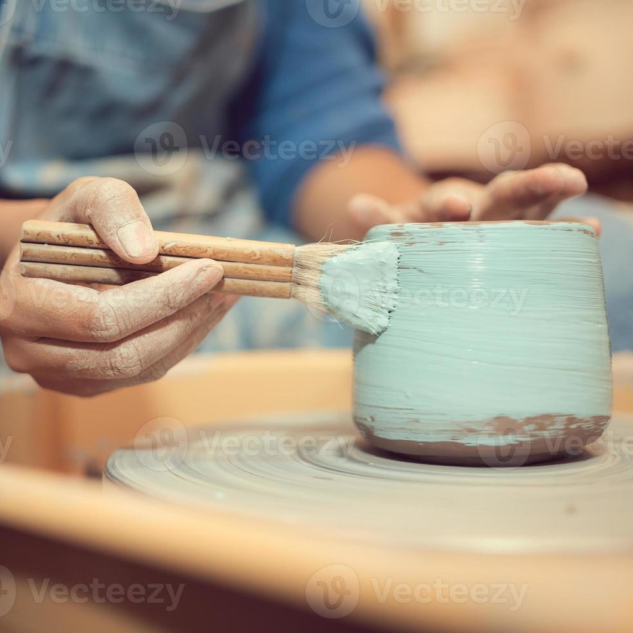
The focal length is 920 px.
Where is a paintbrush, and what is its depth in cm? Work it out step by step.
Position in the image: (241, 263)
Endpoints: (21, 245), (396, 285)
Apparent span = √((396 - 21)² + (285 - 245)²) = 377 px
Physical span ≈ 17.2 cm
Distance from the camera = focal length · physical span / apparent span = 920 · 17.2 / 377 = 42.0 cm
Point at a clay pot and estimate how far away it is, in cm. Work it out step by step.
Position in the image: (487, 344)
Endpoints: (378, 447), (595, 239)
Apparent span = √((595 - 378)² + (447 - 239)²) = 301 px
Physical span ≈ 13.2 cm
Distance from the camera = focal length · physical span / apparent span = 920 · 13.2 / 301 = 40.3 cm
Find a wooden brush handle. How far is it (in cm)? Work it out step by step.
Position in the image: (174, 249)
Endpoints: (21, 249), (292, 270)
Apparent span = √((292 - 21)² + (270 - 249)²) = 272 px
Physical span ≈ 12.3 cm
Distance from the camera = focal length · physical span / apparent span = 920 · 12.3 / 272 = 41.6 cm
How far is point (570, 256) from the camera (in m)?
0.407
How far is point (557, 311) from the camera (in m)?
0.402
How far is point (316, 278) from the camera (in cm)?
42.0
